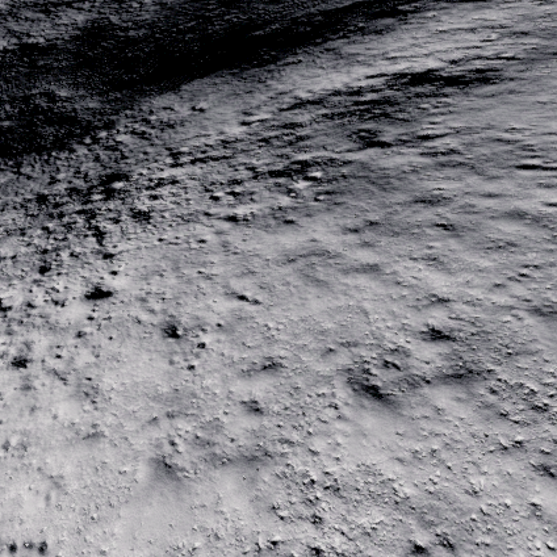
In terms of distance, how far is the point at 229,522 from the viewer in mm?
7277

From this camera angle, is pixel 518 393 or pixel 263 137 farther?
pixel 263 137

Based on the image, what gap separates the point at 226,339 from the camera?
11043 mm

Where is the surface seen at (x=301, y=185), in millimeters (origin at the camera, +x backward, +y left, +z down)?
(-16909, -990, -3828)

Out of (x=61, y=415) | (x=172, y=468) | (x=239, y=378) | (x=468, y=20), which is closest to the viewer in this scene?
(x=172, y=468)

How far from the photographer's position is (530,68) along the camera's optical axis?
18.0m

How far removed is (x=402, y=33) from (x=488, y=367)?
28.4m

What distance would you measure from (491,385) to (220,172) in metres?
17.1

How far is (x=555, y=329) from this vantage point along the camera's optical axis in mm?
8018

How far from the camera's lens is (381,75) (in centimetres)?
2384

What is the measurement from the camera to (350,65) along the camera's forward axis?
2730 cm

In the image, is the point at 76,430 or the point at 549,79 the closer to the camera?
the point at 76,430

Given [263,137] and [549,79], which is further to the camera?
[263,137]

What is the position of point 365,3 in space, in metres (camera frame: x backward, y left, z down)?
(-36.00, -8.01, -25.12)

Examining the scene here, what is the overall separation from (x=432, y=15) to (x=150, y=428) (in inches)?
1297

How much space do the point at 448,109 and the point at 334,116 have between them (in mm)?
6212

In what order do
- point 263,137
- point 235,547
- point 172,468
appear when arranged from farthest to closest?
point 263,137 → point 172,468 → point 235,547

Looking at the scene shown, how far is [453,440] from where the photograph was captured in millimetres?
7039

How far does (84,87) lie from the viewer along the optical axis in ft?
146

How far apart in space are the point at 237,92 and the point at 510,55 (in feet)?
63.7

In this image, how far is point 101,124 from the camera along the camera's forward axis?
37.6 metres

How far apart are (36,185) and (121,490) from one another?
29279 mm

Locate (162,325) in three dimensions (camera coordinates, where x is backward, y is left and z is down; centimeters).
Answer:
(-1255, 329, 129)
